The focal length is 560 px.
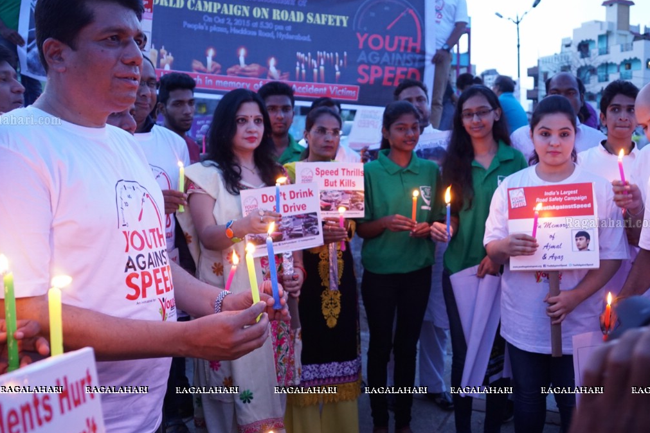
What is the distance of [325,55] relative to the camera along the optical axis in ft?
21.8

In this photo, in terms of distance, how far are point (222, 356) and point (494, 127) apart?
10.5ft

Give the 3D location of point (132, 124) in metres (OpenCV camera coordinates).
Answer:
(-1.24, -0.60, 3.66)

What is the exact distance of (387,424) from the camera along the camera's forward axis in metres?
4.09

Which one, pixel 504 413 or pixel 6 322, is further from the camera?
pixel 504 413

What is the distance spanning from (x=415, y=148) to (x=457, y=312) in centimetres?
203

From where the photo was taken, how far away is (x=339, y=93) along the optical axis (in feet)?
21.9

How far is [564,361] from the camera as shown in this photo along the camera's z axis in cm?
331

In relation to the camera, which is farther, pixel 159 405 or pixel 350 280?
pixel 350 280

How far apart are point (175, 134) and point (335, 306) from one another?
1.81 m

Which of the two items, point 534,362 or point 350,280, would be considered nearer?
point 534,362

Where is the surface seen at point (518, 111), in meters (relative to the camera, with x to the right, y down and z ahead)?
(2.13, -1.16, 6.08)

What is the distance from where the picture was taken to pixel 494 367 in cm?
384

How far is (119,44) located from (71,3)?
18 cm

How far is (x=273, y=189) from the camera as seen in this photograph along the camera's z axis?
11.6 ft

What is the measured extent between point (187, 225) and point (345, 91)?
347 centimetres

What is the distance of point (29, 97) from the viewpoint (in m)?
5.61

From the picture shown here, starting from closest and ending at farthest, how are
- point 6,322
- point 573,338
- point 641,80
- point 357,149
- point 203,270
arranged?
point 6,322 → point 573,338 → point 203,270 → point 357,149 → point 641,80

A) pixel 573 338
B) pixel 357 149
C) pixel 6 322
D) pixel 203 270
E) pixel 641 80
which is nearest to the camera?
pixel 6 322

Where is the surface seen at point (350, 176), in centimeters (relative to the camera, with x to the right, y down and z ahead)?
(19, -28, 401)

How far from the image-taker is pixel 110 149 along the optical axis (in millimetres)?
1900

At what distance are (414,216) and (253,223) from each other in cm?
125

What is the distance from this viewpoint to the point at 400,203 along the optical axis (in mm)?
4223
